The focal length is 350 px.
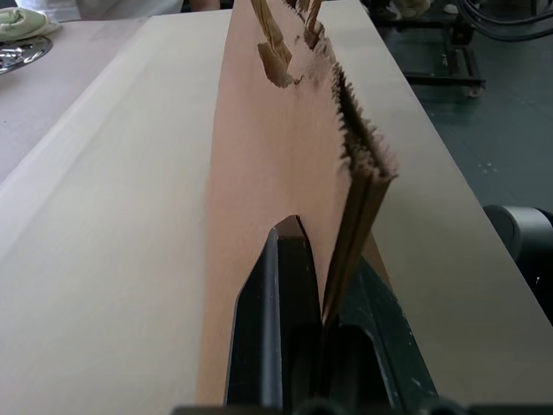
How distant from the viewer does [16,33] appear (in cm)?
57.7

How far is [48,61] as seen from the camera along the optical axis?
529 mm

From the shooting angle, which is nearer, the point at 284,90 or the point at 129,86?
the point at 284,90

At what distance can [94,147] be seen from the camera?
329 mm

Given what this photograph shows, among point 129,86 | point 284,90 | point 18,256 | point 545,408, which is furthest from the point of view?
point 129,86

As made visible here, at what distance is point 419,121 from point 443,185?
0.295 feet

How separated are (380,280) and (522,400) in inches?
5.43

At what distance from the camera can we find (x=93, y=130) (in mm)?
354

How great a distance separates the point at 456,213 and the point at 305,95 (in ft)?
0.645

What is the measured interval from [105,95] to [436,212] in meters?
0.387

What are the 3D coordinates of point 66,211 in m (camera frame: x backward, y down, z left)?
(-0.268, 0.003, 0.166)

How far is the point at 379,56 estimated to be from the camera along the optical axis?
0.428 m

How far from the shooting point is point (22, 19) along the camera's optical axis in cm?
57.5

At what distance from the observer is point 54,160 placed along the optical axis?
321 mm

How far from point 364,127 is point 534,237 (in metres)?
0.354

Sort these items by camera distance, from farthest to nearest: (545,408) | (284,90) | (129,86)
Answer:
(129,86) → (284,90) → (545,408)

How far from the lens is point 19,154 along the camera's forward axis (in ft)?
1.095

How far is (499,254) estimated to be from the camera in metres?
0.207

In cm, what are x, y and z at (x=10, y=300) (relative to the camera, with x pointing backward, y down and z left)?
(-21.1, 5.9, 16.7)

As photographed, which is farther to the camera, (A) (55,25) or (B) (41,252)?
(A) (55,25)

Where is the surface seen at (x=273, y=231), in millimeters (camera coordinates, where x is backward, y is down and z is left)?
(-79, 6, 1)

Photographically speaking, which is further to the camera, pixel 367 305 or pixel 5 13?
pixel 5 13

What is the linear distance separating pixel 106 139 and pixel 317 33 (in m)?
0.322
